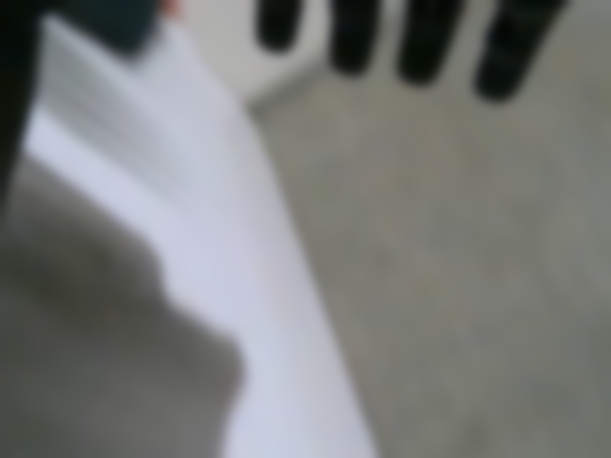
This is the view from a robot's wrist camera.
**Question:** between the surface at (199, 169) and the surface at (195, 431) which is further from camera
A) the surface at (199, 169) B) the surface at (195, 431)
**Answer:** A)

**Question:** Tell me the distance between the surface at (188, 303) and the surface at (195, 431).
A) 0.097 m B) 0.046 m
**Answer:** A)

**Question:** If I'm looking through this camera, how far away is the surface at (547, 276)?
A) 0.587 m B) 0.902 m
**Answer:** A)

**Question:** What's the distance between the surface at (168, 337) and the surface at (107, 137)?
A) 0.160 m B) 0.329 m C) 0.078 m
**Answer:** A)

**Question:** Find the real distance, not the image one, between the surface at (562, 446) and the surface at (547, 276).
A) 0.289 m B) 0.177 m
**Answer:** B)

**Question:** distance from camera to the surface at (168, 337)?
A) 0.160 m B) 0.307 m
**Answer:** B)

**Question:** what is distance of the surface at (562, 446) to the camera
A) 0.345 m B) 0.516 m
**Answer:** B)

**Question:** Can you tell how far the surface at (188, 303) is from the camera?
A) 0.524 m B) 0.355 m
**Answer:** B)

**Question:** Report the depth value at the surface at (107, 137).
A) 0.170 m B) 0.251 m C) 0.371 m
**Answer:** C)

